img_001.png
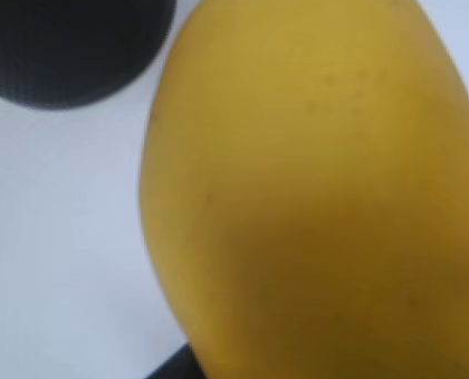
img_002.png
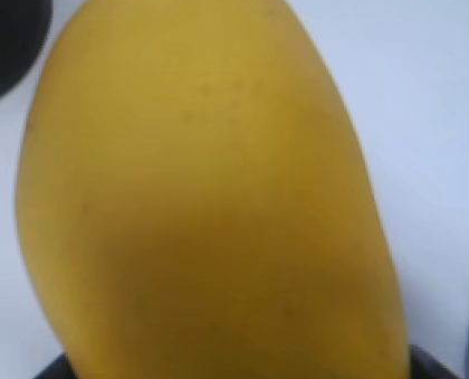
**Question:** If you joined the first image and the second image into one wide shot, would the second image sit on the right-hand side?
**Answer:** yes

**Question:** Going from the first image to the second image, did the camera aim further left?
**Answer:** no

